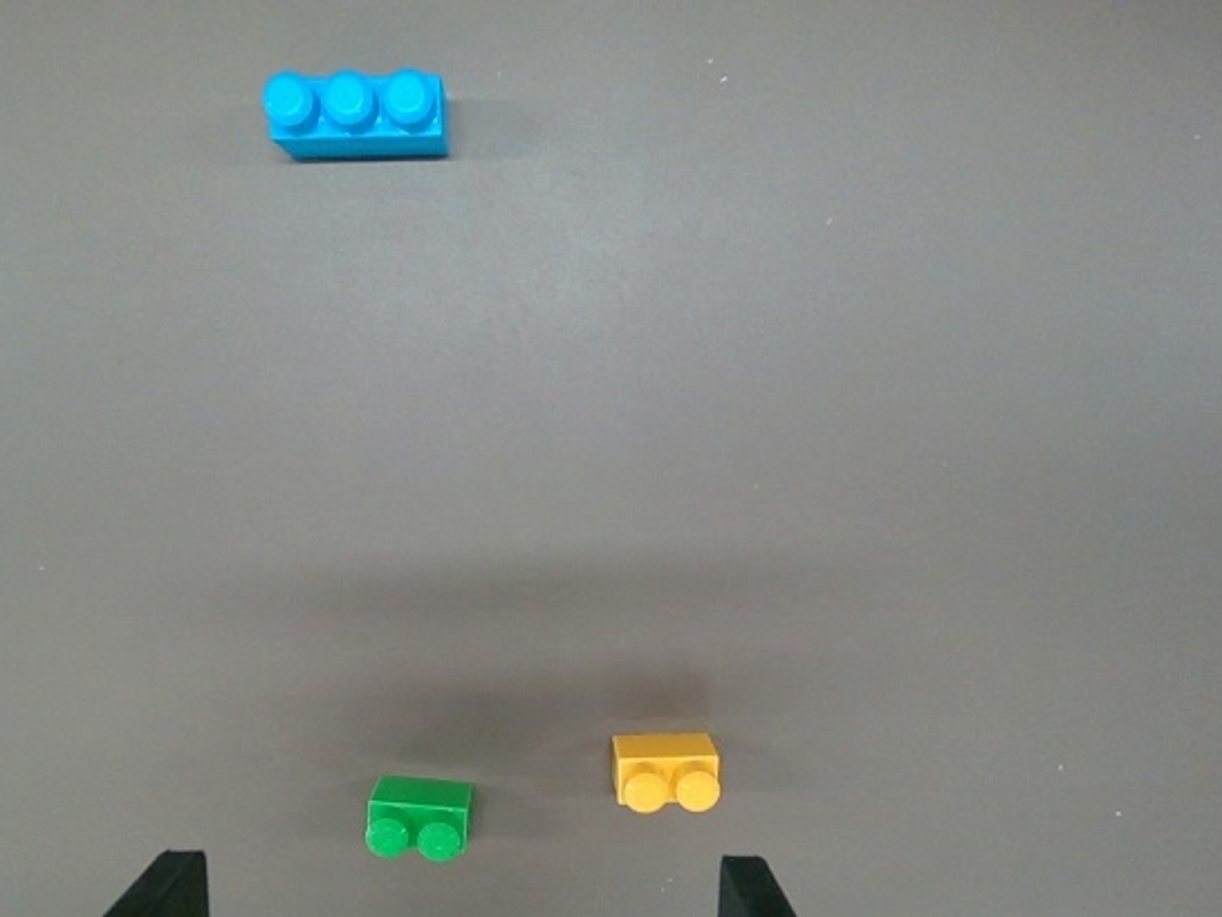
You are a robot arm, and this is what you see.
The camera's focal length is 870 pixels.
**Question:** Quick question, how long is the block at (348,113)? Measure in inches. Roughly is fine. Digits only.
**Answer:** 4

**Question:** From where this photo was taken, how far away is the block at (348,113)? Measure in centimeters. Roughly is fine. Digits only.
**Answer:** 46

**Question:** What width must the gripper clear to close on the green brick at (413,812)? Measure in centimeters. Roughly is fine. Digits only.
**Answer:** 4

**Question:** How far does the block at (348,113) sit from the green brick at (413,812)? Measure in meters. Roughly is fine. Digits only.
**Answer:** 0.40

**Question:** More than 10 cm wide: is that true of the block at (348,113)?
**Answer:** no

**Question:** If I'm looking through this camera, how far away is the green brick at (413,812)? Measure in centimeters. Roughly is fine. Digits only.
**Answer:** 54

